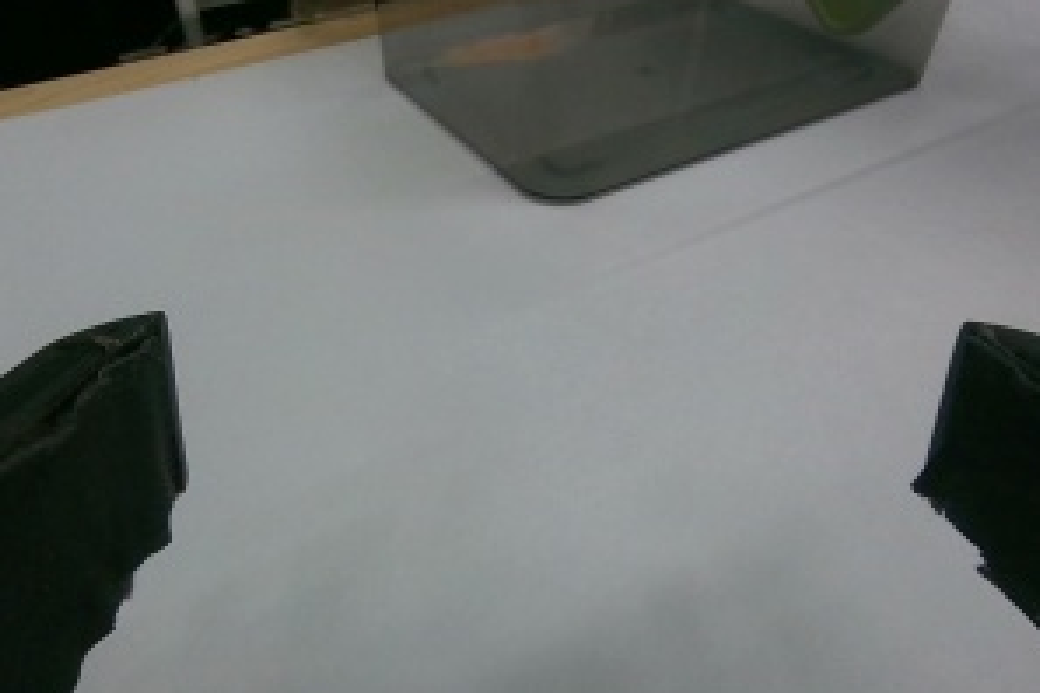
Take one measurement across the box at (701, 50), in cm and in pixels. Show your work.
Physical size ≈ 25.4 cm
Endpoints: (383, 50), (929, 50)
Size in pixels = 929 - 383 = 546 px
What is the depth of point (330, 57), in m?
0.412
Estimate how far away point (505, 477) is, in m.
0.198
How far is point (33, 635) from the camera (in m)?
0.063
